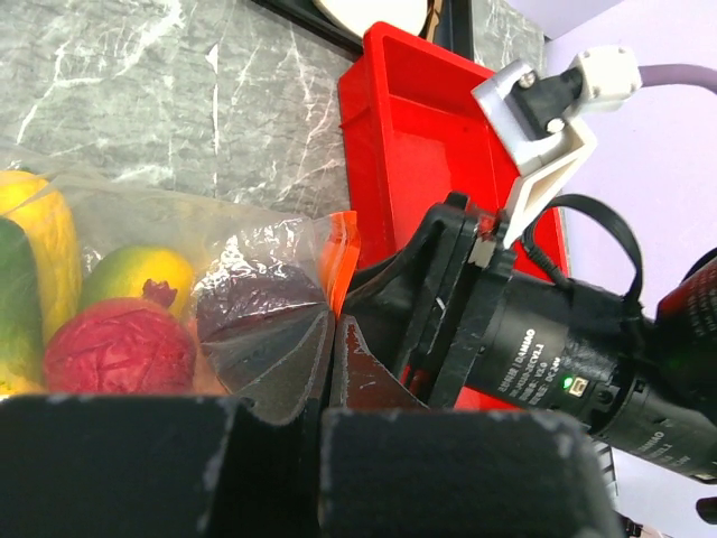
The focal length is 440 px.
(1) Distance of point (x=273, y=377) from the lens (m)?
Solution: 0.090 meters
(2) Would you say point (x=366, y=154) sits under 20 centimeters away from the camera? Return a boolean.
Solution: false
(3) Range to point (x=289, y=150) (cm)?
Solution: 40.2 centimeters
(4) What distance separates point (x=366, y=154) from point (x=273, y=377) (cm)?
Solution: 34.2 centimeters
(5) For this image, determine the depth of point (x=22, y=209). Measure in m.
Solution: 0.235 meters
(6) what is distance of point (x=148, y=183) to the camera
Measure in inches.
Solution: 12.6 inches
